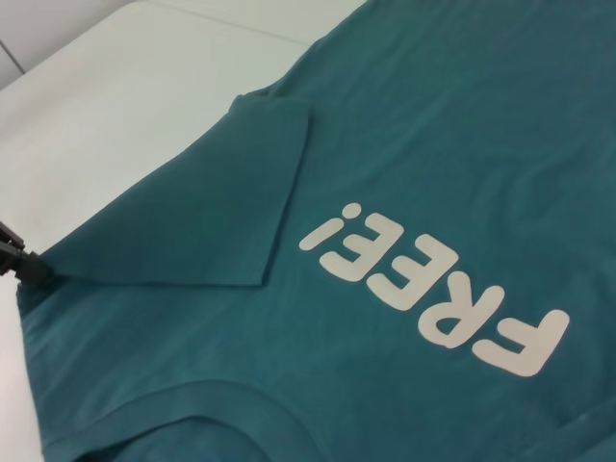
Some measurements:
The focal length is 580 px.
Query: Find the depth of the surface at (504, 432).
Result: Roughly 0.278 meters
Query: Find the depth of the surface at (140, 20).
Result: Roughly 0.725 meters
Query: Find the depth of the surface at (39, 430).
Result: Roughly 0.360 meters
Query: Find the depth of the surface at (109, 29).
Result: Roughly 0.734 meters
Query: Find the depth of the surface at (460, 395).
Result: Roughly 0.296 meters
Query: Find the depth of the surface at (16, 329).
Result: Roughly 0.432 meters
